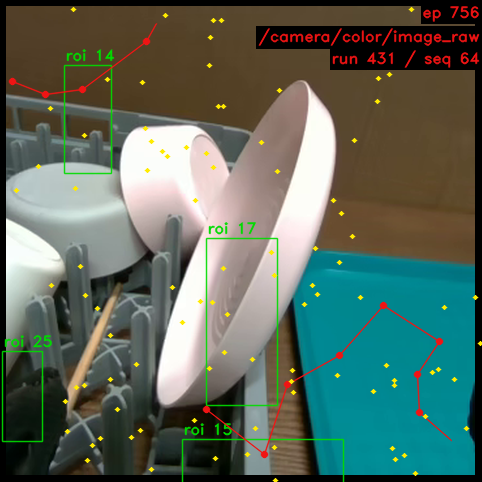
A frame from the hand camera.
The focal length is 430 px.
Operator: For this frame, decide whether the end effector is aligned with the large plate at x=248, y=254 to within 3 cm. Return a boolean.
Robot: false
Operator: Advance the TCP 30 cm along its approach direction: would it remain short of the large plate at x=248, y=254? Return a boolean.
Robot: false
